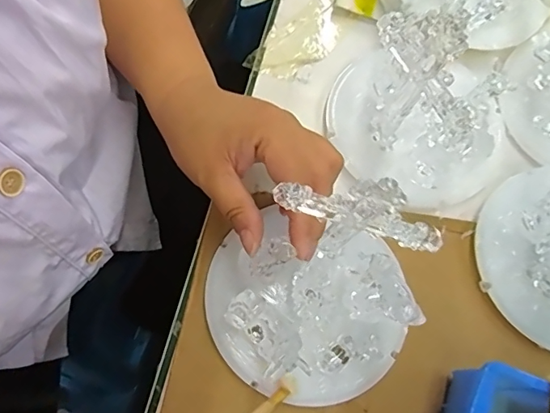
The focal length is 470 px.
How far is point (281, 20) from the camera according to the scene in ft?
1.31

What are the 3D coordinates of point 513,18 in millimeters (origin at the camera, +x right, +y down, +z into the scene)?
(173, -138, 383)

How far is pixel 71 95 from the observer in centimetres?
22.3

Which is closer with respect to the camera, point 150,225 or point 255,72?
point 255,72

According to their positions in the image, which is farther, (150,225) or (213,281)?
(150,225)

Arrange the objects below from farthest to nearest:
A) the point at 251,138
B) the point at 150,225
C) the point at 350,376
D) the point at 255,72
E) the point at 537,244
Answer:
the point at 150,225, the point at 255,72, the point at 537,244, the point at 350,376, the point at 251,138

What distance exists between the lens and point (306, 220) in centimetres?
26.7

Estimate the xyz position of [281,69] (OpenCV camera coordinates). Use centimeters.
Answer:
(0.3, -10.6, 37.8)

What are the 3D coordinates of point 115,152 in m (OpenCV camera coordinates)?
(-0.120, -0.040, 0.342)

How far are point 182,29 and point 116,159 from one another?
0.339 ft

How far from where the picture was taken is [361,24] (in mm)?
399

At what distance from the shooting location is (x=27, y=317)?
0.25 metres

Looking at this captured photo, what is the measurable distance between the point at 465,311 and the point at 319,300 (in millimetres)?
106

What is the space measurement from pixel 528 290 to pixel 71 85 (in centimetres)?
31.5

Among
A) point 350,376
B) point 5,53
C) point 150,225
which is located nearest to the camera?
point 5,53

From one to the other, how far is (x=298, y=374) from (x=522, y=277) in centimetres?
16.8

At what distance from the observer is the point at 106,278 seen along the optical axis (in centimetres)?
57.6

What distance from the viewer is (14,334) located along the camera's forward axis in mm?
242

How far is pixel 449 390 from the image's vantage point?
1.015ft

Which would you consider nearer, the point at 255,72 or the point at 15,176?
the point at 15,176

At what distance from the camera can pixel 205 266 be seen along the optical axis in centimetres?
31.5

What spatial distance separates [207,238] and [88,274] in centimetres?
8.4
